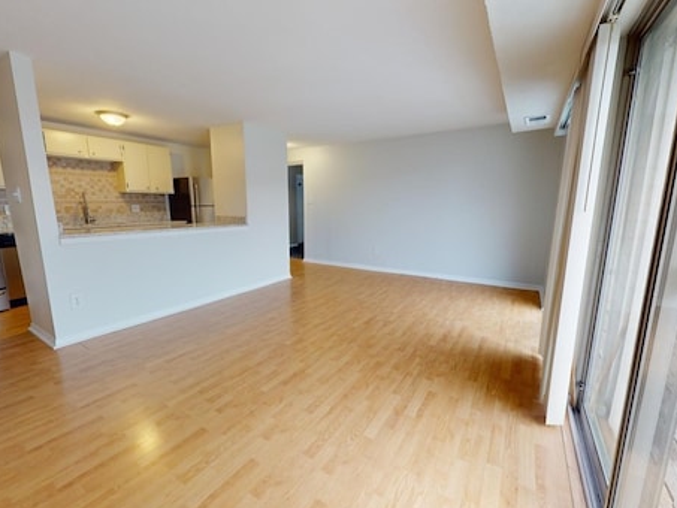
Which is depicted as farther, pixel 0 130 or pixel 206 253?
pixel 206 253

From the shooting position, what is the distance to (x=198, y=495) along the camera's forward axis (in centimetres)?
129

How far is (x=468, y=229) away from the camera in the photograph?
16.0 ft

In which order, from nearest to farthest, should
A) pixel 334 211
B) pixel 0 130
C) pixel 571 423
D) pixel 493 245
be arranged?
pixel 571 423 → pixel 0 130 → pixel 493 245 → pixel 334 211

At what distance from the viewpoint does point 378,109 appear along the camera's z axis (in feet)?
11.9

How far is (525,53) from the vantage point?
1798mm

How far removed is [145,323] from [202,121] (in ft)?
8.53

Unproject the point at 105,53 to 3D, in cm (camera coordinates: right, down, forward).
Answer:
(-166, -142, 219)

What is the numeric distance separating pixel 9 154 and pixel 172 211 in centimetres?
315

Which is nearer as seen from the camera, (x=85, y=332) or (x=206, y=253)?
(x=85, y=332)

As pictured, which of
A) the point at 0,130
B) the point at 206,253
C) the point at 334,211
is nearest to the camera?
the point at 0,130

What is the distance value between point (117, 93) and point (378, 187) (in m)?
3.80

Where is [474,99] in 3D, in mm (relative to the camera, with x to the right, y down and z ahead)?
(1380, -1580, 3288)

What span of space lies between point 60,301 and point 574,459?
3629mm

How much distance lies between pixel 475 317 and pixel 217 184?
373 centimetres

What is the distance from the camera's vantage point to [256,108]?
351 cm

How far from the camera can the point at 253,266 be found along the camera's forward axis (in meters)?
4.41

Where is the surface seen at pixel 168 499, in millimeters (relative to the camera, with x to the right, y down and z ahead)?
(-701, 1008, 1262)

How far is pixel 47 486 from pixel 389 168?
5.18m

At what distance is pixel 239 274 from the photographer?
421 cm

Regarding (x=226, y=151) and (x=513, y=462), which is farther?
(x=226, y=151)

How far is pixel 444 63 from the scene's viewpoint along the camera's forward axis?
7.96 ft

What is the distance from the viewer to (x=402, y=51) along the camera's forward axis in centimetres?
223
